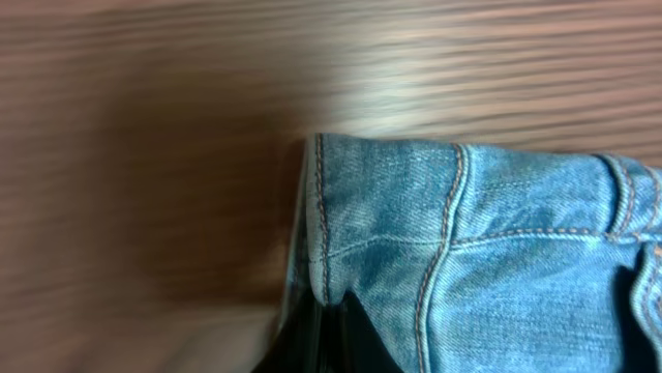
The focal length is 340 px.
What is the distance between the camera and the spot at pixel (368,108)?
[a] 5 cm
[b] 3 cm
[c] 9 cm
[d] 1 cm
[c] 9 cm

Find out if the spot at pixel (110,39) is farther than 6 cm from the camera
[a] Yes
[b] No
[a] Yes

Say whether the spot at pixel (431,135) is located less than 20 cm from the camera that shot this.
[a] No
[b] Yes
[b] Yes

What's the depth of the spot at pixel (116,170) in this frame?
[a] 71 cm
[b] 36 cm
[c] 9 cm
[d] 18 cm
[c] 9 cm

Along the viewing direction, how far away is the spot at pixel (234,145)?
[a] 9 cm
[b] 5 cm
[a] 9 cm

